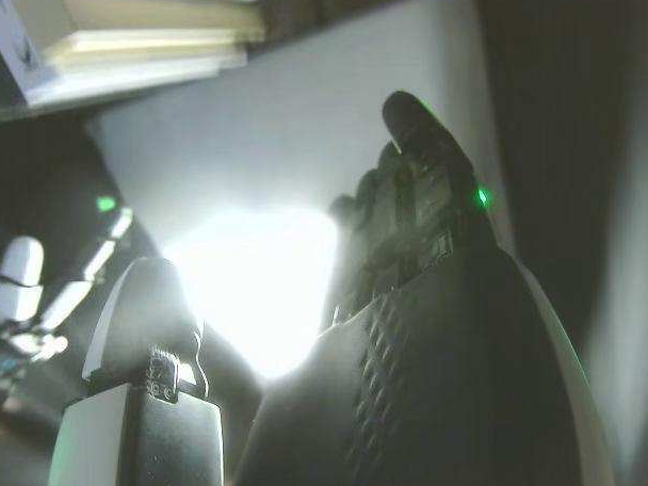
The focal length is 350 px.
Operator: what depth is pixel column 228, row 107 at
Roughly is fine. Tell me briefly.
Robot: Roughly 16 inches from the viewpoint.
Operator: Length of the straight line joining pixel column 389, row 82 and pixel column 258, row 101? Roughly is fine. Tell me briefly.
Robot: Somewhere around 6 inches.
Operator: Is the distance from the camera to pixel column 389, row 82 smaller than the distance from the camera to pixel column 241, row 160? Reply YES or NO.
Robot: YES.
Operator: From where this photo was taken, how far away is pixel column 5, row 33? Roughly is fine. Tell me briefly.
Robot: Depth: 7 inches.
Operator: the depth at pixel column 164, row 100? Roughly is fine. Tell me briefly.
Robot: Approximately 17 inches.
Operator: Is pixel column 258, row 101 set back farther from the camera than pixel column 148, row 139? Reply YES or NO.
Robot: NO.
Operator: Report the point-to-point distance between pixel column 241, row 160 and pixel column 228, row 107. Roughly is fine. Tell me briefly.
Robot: Somewhere around 2 inches.
